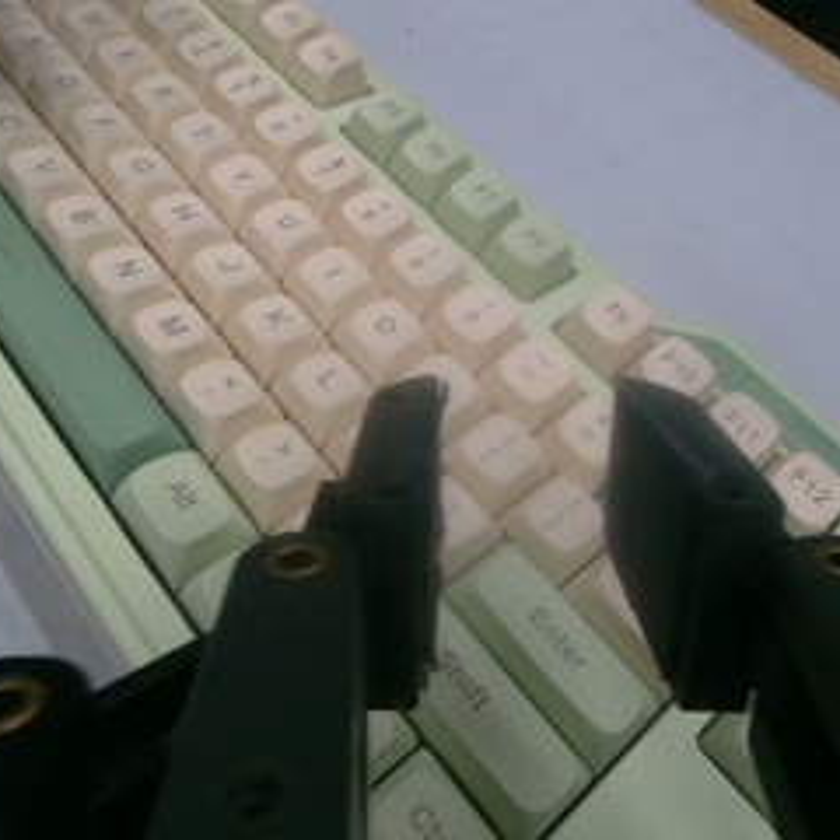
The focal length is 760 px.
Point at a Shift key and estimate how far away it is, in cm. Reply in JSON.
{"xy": [512, 764], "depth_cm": 12.2}
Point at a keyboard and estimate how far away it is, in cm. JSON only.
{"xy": [190, 236], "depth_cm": 17.2}
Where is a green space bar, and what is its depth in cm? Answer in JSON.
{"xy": [117, 428], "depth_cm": 14.2}
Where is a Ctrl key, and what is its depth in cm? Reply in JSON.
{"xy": [418, 806], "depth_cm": 11.6}
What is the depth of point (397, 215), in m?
0.185
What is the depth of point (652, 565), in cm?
8.9
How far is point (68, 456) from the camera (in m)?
0.144
